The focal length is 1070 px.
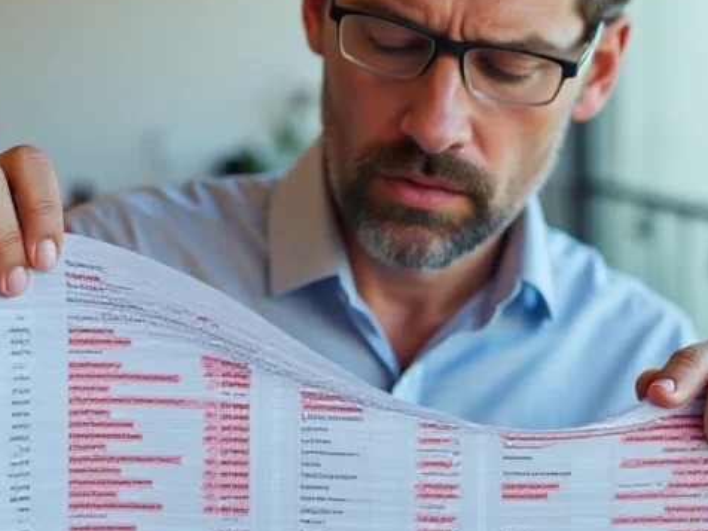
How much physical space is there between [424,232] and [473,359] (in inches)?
8.0

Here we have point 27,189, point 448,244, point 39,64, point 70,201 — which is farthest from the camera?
point 39,64

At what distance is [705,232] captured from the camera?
5870 mm

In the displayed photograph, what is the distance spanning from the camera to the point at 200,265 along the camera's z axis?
131 centimetres

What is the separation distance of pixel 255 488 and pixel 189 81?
8.85 meters

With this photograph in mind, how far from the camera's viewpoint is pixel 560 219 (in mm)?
8431

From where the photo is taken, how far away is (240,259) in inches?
52.0

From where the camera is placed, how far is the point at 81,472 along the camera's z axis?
877 mm

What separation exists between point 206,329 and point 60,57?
29.5 ft

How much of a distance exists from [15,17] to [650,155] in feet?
18.3

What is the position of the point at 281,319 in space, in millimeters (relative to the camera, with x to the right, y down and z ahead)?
(-86, 63, 1284)

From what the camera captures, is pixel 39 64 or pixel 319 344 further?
pixel 39 64

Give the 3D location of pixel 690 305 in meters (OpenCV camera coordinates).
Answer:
(1.95, 0.23, 6.18)

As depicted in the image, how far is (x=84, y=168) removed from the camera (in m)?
9.41

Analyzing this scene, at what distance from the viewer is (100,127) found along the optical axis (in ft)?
31.0

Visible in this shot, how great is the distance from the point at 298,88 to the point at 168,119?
1.18m

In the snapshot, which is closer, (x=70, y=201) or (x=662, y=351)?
(x=662, y=351)

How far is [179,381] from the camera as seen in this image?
0.88 metres

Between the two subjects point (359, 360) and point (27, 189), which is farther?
point (359, 360)

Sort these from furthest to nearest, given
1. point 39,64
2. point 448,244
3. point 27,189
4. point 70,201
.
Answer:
point 39,64
point 70,201
point 448,244
point 27,189

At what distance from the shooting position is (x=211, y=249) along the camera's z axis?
1.33 meters

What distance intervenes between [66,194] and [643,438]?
727cm

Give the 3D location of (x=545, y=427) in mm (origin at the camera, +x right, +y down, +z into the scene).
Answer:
(220, 186, 1236)
